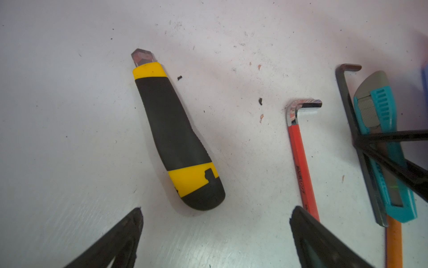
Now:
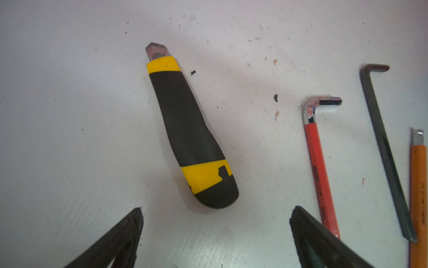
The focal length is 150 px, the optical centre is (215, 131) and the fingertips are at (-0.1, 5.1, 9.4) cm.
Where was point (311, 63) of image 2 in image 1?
[293, 67]
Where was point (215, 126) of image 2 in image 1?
[202, 129]
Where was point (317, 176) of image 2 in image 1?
[300, 175]
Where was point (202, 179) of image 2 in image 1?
[189, 182]
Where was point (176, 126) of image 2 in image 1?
[162, 131]
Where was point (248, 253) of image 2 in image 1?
[235, 252]
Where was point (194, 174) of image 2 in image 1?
[181, 178]
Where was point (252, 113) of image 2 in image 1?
[238, 117]
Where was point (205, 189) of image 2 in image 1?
[192, 192]
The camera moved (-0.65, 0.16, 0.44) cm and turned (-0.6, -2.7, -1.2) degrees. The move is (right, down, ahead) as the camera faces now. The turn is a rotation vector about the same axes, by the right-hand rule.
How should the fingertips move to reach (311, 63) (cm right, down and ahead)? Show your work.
Same point in image 1: (293, 67)
Lens distortion: small
With the camera's turn undone = (293, 67) rotated by (0.6, 2.7, 1.2) degrees = (304, 65)
Disparity in x = 304 − 311 = -7 px, too small to triangulate
Depth ≈ 19.2 cm
Right of the camera ≈ 12.3 cm
Down from the camera ≈ -8.2 cm
From the fingertips = (right, down, depth) − fingertips = (12.3, -8.2, 19.2) − (-0.1, 5.1, 9.4) = (12.4, -13.3, 9.8) cm
Between the fingers? no
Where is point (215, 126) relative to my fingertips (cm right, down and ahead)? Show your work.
Same point in image 1: (202, 129)
Lens distortion: small
With the camera's turn undone = (202, 129) rotated by (0.6, 2.7, 1.2) degrees = (209, 127)
Disparity in x = 209 − 215 = -6 px, too small to triangulate
Depth ≈ 15.3 cm
Right of the camera = (x − centre x) × depth ÷ focal length = (215 − 215) × 15.3 ÷ 150 = 0.0 cm
Down from the camera = (y − centre y) × depth ÷ focal length = (126 − 131) × 15.3 ÷ 150 = -0.5 cm
From the fingertips = (right, down, depth) − fingertips = (0.0, -0.5, 15.3) − (-0.1, 5.1, 9.4) = (0.1, -5.6, 5.9) cm
Between the fingers? no
